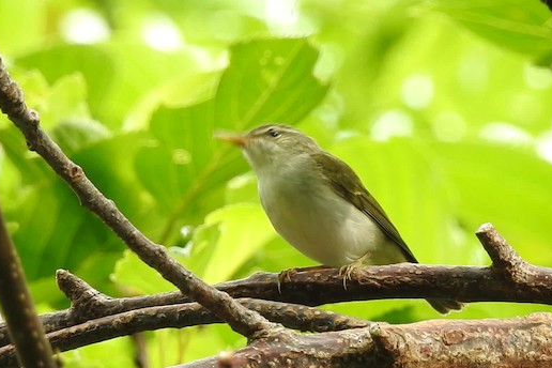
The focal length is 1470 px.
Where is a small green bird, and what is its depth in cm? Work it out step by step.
Position in the image: (321, 203)
Edge pixels: (216, 135), (445, 312)
Size in pixels = √((445 − 216)² + (312 − 135)²) = 289 px
Physical size ≈ 12.3 cm
Depth = focal length × physical size / size in pixels = 1470 × 12.3 / 289 = 62.6 cm
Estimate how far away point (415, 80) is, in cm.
81.9
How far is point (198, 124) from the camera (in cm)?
52.0
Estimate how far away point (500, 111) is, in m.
0.77
